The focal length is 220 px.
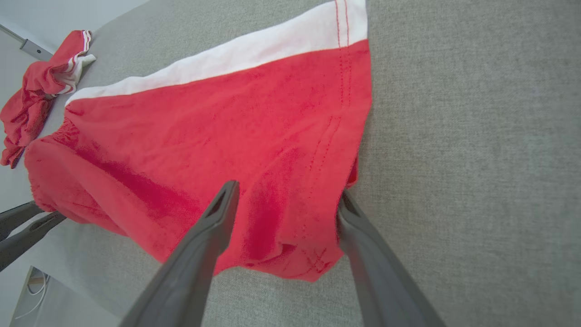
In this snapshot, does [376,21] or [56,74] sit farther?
[56,74]

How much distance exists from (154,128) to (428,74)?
0.20 meters

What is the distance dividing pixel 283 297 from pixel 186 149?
0.393ft

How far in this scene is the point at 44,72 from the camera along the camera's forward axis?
301mm

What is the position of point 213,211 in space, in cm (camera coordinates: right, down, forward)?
(-2.9, 1.9, 8.4)

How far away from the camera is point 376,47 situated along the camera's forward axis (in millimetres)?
143

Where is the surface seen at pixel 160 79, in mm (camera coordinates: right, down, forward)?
(-110, -71, 187)

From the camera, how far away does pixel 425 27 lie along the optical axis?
0.14 m

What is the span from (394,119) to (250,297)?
13.7 centimetres

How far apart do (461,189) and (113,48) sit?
45.4 centimetres

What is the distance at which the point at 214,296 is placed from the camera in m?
0.15

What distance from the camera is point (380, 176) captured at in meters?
0.12

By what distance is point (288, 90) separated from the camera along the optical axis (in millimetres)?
144

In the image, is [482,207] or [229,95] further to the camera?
[229,95]

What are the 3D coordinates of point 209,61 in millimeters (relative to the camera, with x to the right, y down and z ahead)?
(-62, -78, 170)

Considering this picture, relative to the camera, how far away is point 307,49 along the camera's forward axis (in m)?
0.14

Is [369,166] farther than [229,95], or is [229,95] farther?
[229,95]

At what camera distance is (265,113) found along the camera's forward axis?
0.15 metres

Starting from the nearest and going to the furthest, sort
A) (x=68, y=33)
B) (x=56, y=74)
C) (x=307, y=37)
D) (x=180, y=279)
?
1. (x=180, y=279)
2. (x=307, y=37)
3. (x=56, y=74)
4. (x=68, y=33)

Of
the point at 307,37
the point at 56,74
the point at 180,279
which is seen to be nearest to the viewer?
the point at 180,279

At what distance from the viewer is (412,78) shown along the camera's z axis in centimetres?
12.9

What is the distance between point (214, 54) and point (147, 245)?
14.2cm
